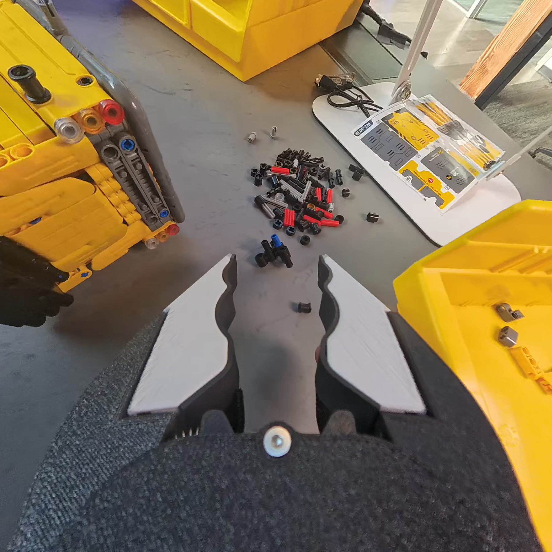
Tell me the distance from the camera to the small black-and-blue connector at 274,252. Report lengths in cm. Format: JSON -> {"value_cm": 17.9}
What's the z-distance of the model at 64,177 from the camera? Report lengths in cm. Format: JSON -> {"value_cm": 10.1}
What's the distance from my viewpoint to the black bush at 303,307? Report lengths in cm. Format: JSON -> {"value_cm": 17.1}
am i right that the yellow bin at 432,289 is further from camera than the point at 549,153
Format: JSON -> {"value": false}
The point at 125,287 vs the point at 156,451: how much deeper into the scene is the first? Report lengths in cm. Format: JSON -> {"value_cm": 11.1}
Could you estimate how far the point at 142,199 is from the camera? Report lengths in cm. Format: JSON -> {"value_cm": 13.3}
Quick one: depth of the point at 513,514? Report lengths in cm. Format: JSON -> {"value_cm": 4.4}
